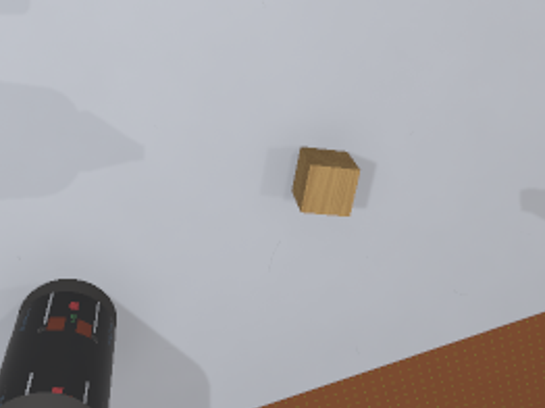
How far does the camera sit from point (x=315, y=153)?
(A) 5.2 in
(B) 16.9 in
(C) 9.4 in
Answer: (B)
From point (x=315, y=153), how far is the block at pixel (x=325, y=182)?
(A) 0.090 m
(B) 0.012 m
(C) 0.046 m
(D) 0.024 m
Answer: (D)
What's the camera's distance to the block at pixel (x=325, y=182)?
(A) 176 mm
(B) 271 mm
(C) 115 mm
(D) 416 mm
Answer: (D)
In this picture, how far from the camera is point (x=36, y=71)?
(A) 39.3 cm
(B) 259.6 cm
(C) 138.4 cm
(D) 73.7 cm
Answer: (A)
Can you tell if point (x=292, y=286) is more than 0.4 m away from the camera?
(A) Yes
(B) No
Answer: (A)
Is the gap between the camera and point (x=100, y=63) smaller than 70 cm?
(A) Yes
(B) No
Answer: (A)
